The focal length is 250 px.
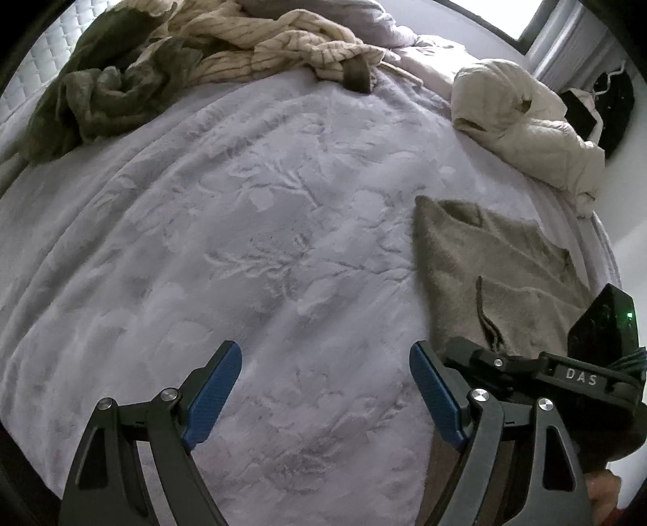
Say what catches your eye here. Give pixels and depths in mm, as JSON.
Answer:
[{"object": "beige knitted sweater", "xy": [497, 278], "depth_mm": 194}]

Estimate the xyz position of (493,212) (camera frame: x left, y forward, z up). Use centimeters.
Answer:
(-20.1, 24.3, 7.4)

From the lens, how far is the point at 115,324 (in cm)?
12.8

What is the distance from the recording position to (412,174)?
9.66 inches

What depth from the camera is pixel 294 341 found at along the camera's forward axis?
0.156 m

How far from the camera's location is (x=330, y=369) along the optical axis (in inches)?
5.97

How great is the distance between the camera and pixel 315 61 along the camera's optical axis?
27.5 cm

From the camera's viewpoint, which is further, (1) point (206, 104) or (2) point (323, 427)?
(1) point (206, 104)

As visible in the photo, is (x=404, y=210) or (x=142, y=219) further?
(x=404, y=210)

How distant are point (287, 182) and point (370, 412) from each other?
19.0 cm

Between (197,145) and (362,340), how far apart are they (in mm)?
233

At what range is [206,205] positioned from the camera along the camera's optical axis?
0.592ft

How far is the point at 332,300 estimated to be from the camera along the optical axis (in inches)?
6.83

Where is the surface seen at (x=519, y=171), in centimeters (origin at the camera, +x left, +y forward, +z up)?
(-34.6, 31.6, 18.4)

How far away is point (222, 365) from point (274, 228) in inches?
4.68

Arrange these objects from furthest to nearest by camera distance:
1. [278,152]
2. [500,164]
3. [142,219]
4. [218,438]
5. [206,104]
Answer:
[500,164] → [206,104] → [278,152] → [142,219] → [218,438]

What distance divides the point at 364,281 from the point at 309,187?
94 millimetres

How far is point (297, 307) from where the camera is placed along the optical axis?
16.6 centimetres
